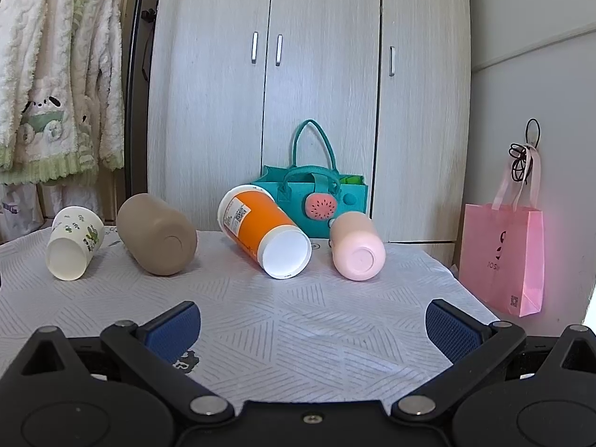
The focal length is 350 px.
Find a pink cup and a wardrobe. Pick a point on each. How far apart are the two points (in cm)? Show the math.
Pink cup: at (358, 248), depth ≈ 37.8 cm
Wardrobe: at (295, 11), depth ≈ 92.8 cm
Offset across the image ≈ 68.0 cm
Depth offset = 92.8 − 37.8 = 55.0 cm
Total distance = √(offset across the image² + depth offset²) = √(68.0² + 55.0²) = 87.5 cm
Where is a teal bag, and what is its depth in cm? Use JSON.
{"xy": [319, 188], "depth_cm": 86.4}
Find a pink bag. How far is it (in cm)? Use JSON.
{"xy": [502, 239], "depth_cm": 84.2}
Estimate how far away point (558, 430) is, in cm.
4.1
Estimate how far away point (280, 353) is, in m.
0.247
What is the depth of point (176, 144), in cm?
97.0
